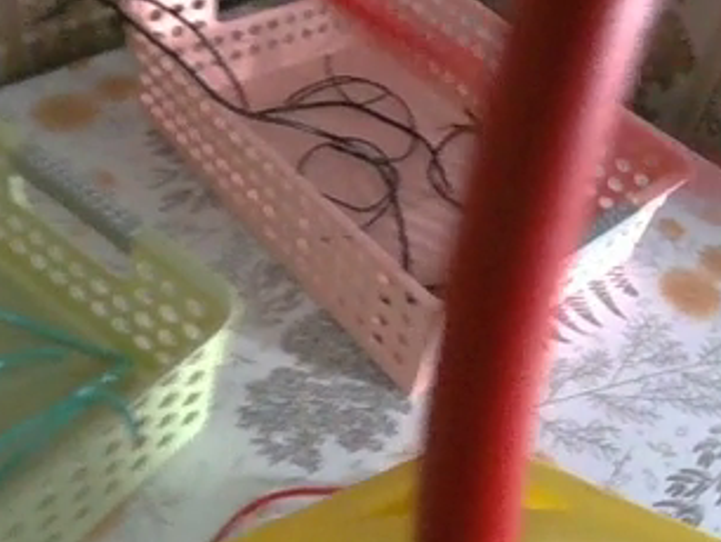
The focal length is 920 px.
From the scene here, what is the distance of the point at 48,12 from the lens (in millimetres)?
622

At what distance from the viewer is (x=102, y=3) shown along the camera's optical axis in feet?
2.134

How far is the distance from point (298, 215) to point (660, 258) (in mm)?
248

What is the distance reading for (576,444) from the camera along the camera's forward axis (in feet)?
1.563

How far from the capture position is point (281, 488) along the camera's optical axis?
438 millimetres

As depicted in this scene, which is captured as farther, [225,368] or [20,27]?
[20,27]

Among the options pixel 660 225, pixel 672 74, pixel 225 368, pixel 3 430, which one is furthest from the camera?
pixel 672 74

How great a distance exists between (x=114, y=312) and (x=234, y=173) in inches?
4.32

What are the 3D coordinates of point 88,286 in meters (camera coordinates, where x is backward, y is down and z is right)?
(-0.458, 0.006, -0.129)

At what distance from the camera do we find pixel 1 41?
0.611 metres

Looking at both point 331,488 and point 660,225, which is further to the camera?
point 660,225

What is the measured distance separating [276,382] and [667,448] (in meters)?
0.206

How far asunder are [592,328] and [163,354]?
0.241 meters

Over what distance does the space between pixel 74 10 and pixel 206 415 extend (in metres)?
0.337

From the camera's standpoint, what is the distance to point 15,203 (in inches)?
18.25

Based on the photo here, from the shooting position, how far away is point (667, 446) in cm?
48.3

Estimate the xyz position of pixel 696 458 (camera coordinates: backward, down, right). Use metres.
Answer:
(-0.479, 0.098, 0.176)

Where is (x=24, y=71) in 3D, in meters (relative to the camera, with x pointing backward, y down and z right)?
(-0.641, -0.137, -0.229)

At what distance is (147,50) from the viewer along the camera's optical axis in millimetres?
541

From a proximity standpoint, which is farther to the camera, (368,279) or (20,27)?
(20,27)

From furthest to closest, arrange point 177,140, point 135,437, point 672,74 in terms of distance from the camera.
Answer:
point 672,74 > point 177,140 > point 135,437

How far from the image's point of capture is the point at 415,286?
421 mm

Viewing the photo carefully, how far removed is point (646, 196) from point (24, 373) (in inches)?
12.82
